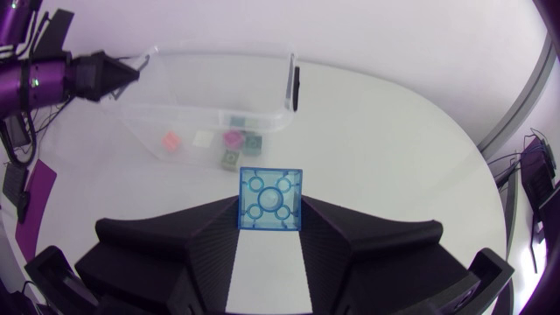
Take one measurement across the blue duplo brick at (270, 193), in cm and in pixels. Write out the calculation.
True span ≈ 3.1 cm
Edge pixels: (269, 230), (271, 168)
Span in pixels = sqrt((271 - 269)^2 + (230 - 168)^2) = 62 px
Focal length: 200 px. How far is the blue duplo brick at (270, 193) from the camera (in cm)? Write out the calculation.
Distance = focal length * true span / span in pixels = 200 * 3.1 / 62 = 10.0 cm
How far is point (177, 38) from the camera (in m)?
0.577
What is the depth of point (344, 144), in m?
0.402
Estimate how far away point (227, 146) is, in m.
0.288
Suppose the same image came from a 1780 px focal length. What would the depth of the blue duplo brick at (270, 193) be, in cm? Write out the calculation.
Distance = focal length * true span / span in pixels = 1780 * 3.1 / 62 = 89.0 cm
